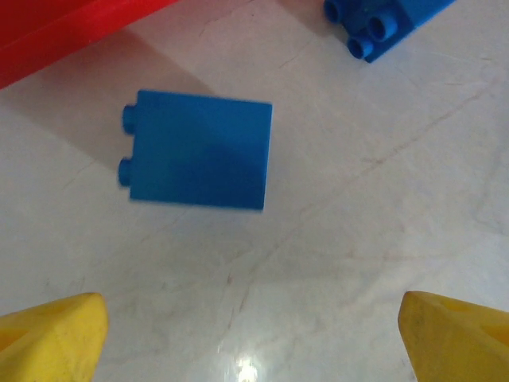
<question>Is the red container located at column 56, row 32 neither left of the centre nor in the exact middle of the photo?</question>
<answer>no</answer>
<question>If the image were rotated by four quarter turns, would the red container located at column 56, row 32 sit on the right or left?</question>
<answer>left</answer>
